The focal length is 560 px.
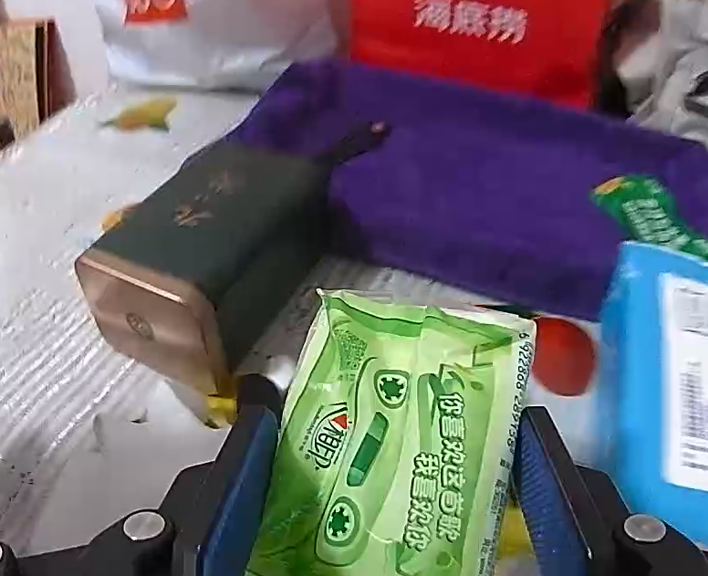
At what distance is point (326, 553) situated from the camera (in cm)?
9.8

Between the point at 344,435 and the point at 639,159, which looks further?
the point at 639,159

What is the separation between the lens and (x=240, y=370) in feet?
0.893

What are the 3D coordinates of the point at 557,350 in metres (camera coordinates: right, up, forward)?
(0.108, -0.034, 0.283)

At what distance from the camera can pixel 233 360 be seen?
0.261m

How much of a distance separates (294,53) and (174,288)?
1.094 feet

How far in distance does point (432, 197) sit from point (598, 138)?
0.163m

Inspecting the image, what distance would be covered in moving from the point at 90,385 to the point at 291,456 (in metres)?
0.193

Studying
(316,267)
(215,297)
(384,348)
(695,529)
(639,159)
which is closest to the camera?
(384,348)

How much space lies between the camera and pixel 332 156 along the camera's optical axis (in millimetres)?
412

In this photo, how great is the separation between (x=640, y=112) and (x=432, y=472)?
1.522 feet

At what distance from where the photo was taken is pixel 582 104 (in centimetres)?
43.8

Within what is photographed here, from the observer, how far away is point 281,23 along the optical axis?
461 millimetres

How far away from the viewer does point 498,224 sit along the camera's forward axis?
0.357 metres

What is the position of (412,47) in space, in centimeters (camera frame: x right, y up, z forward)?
(5.1, 21.5, 47.0)

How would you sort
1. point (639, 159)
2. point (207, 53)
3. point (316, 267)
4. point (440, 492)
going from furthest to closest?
point (207, 53) > point (639, 159) > point (316, 267) > point (440, 492)

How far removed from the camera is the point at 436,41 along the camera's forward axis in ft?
1.494

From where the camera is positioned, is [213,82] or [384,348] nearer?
[384,348]

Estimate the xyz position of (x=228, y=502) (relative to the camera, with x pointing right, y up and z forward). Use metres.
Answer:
(-0.020, -0.034, 0.083)

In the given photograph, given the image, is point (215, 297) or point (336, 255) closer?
point (215, 297)

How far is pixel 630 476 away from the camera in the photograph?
0.167 metres

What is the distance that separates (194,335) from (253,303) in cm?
3.6

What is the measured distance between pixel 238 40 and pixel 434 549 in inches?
18.48
